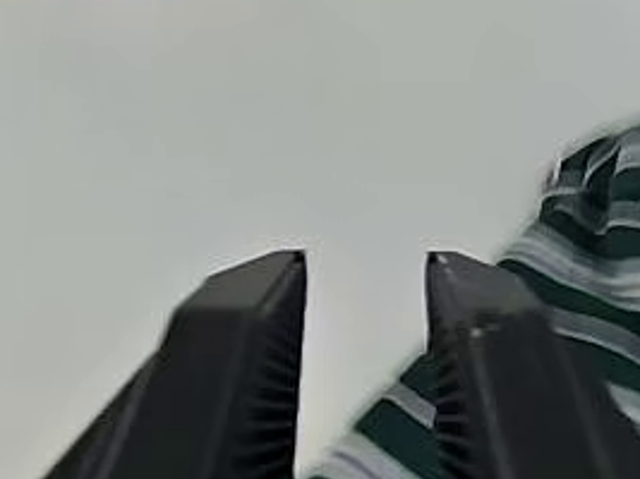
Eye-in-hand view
camera-to-point (566, 120) distance:
266 mm
camera-to-point (528, 451) distance:
60 mm
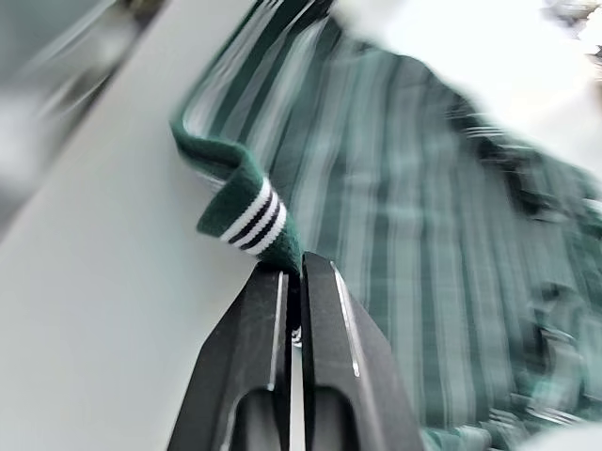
camera-to-point (492, 253) distance:
229 mm
camera-to-point (513, 202) distance:
263 mm
